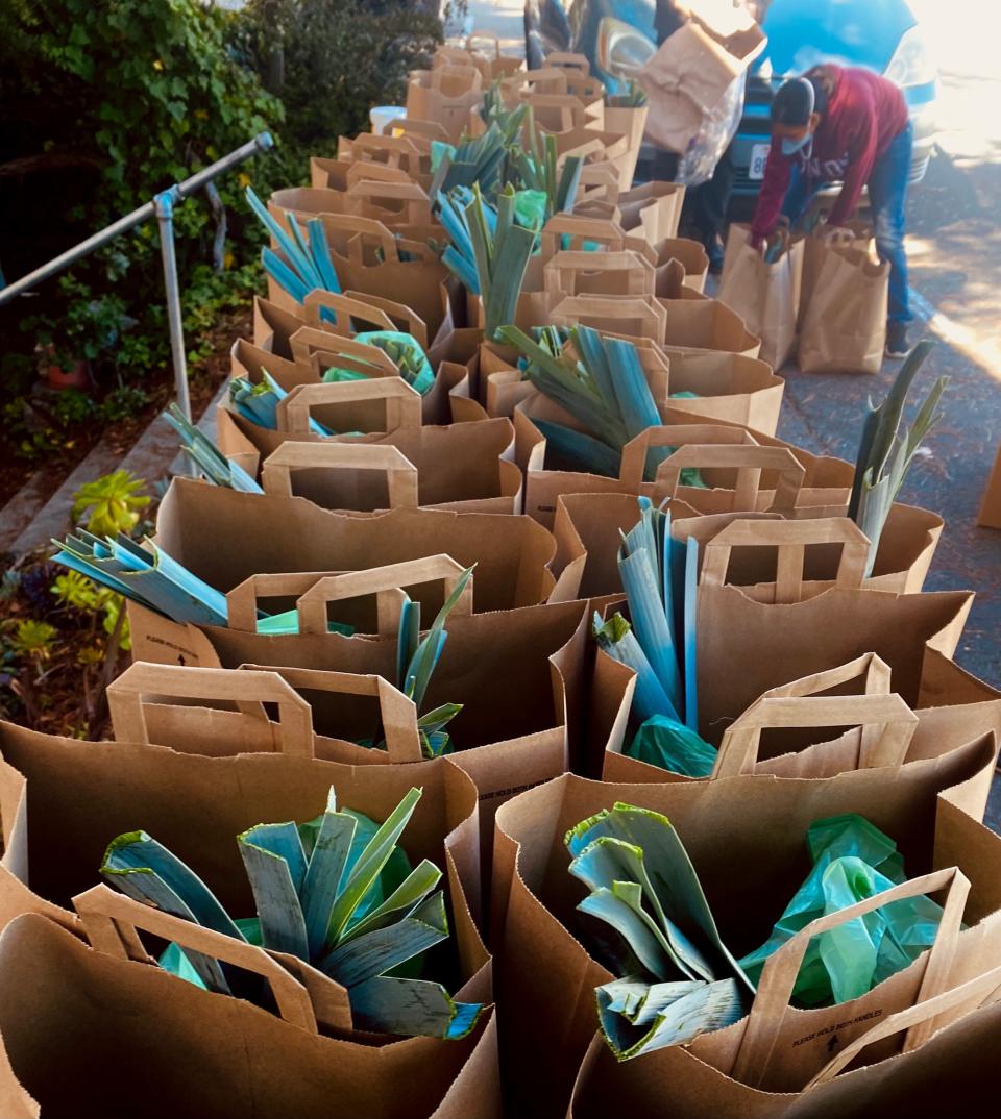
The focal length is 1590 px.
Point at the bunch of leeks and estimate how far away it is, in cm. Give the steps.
Pixel: (316, 912)
Opposite edges: (107, 848), (481, 1006)
Apparent size = √((481 − 107)² + (1006 − 848)²) = 406 px
Physical size ≈ 22.8 cm
Distance = focal length × physical size ÷ apparent size = 1590 × 22.8 ÷ 406 = 89.3 cm
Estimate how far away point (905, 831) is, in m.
1.005
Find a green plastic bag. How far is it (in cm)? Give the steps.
Pixel: (366, 904)
Opposite edges: (165, 969), (405, 852)
Apparent size = √((405 − 165)² + (969 − 852)²) = 267 px
Physical size ≈ 16.5 cm
Distance = focal length × physical size ÷ apparent size = 1590 × 16.5 ÷ 267 = 98.3 cm
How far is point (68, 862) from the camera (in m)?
1.021
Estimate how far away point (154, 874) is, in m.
0.872
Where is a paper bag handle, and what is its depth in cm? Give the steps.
Pixel: (133, 914)
Opposite edges: (73, 898), (348, 1013)
Apparent size = √((348 − 73)² + (1013 − 898)²) = 298 px
Physical size ≈ 16.0 cm
Distance = focal length × physical size ÷ apparent size = 1590 × 16.0 ÷ 298 = 85.4 cm
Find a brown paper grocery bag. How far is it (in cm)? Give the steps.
Pixel: (355, 673)
Opposite edges: (113, 703), (580, 696)
Apparent size = √((580 − 113)² + (703 − 696)²) = 467 px
Physical size ≈ 32.0 cm
Distance = focal length × physical size ÷ apparent size = 1590 × 32.0 ÷ 467 = 109.0 cm
